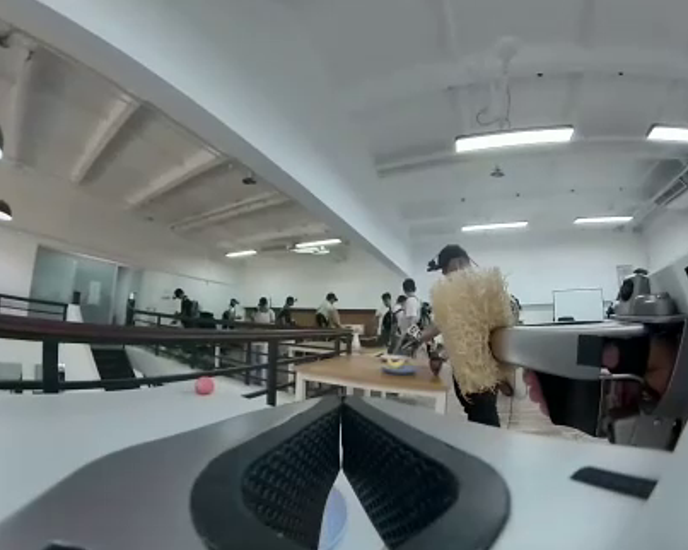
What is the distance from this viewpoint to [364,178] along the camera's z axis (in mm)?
3408

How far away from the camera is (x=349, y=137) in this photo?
2.981 metres

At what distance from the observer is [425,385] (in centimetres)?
136.2

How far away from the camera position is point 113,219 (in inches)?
188.91

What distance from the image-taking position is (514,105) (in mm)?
2510

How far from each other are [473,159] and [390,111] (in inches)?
60.11

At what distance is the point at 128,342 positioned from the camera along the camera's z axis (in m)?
0.879

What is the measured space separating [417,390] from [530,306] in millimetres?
5146

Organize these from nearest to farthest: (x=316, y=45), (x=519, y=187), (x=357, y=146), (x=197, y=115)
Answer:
(x=197, y=115) → (x=316, y=45) → (x=357, y=146) → (x=519, y=187)

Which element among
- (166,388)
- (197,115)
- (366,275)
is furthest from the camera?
(366,275)

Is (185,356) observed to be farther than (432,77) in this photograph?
Yes

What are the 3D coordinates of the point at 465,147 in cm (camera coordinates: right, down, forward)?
(123.9, -129.0, 234.9)

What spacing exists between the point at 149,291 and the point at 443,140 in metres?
6.889

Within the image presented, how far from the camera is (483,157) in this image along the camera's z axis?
344.4cm

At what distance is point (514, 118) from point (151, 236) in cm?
782.6

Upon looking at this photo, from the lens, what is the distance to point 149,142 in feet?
10.920

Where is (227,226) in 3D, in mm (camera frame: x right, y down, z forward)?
(-2947, -1237, 6173)

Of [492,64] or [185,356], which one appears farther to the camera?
[185,356]

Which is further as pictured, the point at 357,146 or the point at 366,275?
the point at 366,275

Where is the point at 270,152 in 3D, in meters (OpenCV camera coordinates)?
(-0.505, -0.847, 1.653)

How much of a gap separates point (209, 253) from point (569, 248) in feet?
28.386

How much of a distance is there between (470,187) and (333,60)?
319.2 cm

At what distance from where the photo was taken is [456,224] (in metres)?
5.625
